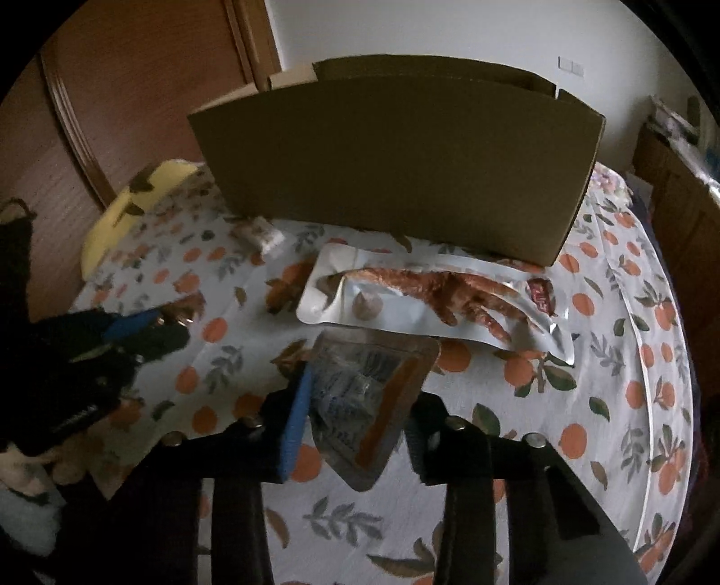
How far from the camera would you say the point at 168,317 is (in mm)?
157

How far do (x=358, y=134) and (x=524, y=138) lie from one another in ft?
0.325

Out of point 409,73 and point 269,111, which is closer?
point 269,111

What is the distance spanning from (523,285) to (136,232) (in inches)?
18.11

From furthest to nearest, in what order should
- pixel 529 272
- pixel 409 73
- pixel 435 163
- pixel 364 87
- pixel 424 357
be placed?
pixel 409 73
pixel 529 272
pixel 435 163
pixel 364 87
pixel 424 357

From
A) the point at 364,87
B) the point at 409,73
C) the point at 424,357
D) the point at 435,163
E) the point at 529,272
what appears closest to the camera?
the point at 424,357

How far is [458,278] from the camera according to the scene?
0.504ft

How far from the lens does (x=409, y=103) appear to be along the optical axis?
0.399 feet

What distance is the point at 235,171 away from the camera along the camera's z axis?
212 millimetres

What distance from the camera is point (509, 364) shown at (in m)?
0.137

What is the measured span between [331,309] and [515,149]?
143 millimetres

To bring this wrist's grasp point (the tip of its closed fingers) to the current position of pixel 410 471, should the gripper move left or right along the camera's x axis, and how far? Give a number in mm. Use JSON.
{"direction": "right", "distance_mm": 27}

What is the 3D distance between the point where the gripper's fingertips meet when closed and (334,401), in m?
0.026

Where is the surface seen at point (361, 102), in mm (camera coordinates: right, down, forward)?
(5, -113, 130)

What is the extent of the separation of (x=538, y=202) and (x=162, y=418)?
28.1 cm

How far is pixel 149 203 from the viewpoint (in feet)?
1.488

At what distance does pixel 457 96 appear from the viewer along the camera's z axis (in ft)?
0.354

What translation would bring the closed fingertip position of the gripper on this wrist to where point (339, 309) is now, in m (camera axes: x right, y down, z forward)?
(-0.009, -0.030, 0.032)

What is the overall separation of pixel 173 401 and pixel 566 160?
0.934ft

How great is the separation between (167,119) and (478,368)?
956 millimetres

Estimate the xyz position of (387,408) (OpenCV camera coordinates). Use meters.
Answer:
(0.012, 0.038, 0.092)

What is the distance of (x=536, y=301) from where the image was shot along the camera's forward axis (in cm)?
14.3

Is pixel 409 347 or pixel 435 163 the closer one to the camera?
pixel 409 347

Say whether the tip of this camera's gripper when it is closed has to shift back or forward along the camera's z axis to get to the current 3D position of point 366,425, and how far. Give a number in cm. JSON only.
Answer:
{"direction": "back", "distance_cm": 3.6}

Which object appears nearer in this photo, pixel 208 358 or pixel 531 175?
pixel 531 175

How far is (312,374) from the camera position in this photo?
0.388 ft

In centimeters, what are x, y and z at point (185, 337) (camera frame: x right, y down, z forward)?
(-10.8, 2.5, 15.5)
